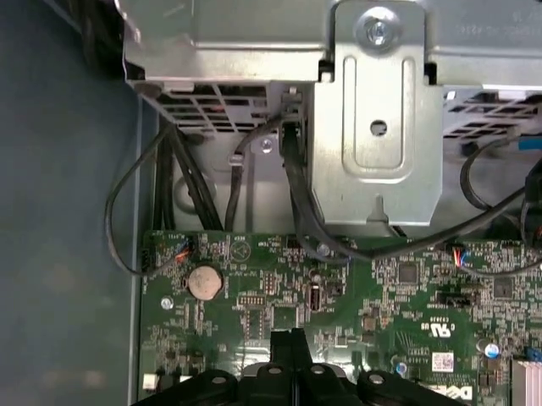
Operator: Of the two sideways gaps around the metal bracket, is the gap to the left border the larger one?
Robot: yes
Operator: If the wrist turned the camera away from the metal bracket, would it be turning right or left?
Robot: left
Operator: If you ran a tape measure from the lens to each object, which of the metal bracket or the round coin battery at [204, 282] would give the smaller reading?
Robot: the metal bracket
